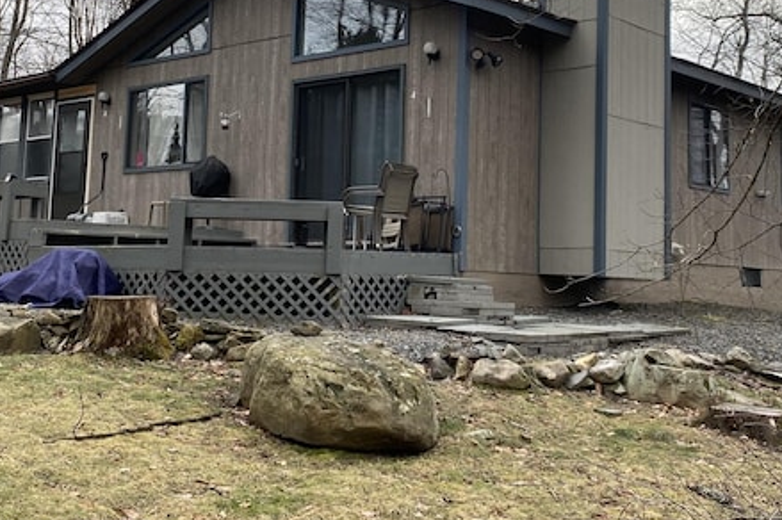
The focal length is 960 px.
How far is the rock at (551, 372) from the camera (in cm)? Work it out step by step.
Edges: (531, 373), (573, 373)
Real size ≈ 26.8 cm
Apparent size = 573 - 531 = 42 px
Distance = focal length × real size / apparent size = 960 × 26.8 / 42 = 612.6 cm
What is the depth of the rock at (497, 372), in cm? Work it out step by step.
Edges: (469, 375), (531, 379)
Real size ≈ 37.5 cm
Apparent size = √((531 - 469)² + (379 - 375)²) = 62 px
Distance = focal length × real size / apparent size = 960 × 37.5 / 62 = 580.6 cm
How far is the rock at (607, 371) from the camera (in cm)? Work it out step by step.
Edges: (589, 371), (625, 371)
Real size ≈ 23.1 cm
Apparent size = 625 - 589 = 36 px
Distance = focal length × real size / apparent size = 960 × 23.1 / 36 = 616.0 cm
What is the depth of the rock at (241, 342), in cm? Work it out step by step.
Edges: (254, 328), (225, 360)
Real size ≈ 28.6 cm
Apparent size = √((254 - 225)² + (360 - 328)²) = 43 px
Distance = focal length × real size / apparent size = 960 × 28.6 / 43 = 638.5 cm
